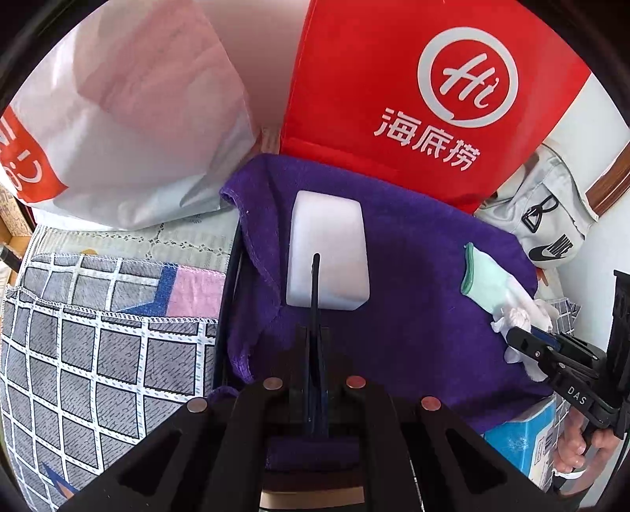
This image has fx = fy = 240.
- range to the surface at (443,333): 18.3 cm
- depth at the surface at (459,238): 22.7 cm
- distance camera to the surface at (390,349): 16.7 cm
- farther item, the surface at (127,395) vs the surface at (425,260): The surface at (425,260)
- depth reading for the surface at (336,313): 17.0 cm
- direct distance the surface at (459,238)–the surface at (127,395): 32.9 cm
